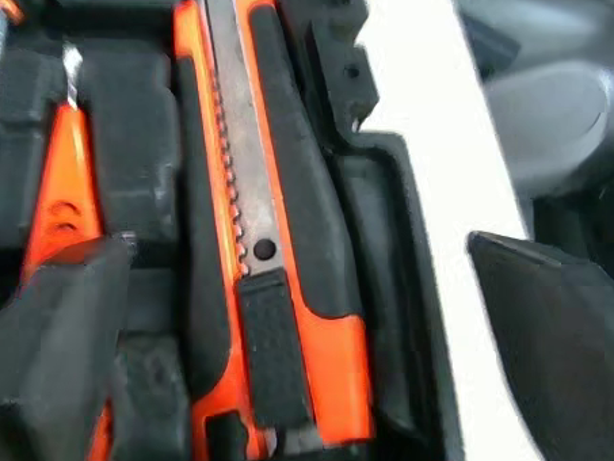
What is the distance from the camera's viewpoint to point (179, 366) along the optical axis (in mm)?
106

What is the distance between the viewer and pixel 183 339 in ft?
0.366

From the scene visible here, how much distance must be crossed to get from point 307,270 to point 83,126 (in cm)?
6.1

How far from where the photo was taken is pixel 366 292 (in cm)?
12.1

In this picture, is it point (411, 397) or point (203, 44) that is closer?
point (411, 397)

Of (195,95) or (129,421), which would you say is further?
(195,95)

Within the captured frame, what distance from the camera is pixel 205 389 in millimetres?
107

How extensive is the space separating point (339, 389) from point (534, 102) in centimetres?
32.0

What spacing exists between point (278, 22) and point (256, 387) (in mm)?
93

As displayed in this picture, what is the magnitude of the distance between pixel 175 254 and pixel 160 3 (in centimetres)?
7.5

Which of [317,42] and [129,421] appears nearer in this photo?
[129,421]

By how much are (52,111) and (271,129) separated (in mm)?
52

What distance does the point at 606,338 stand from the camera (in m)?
0.070

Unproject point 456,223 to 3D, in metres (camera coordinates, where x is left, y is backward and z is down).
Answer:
(-0.042, -0.159, -0.002)

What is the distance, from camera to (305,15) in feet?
0.486

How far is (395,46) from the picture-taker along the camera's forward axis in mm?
183

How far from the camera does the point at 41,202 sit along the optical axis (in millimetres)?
110

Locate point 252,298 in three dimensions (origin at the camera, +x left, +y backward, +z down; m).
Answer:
(0.012, -0.113, 0.014)

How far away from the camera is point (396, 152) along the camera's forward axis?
0.427 ft

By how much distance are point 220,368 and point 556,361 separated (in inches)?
2.40

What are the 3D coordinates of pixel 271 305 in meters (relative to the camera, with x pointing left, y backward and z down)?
(0.008, -0.113, 0.016)
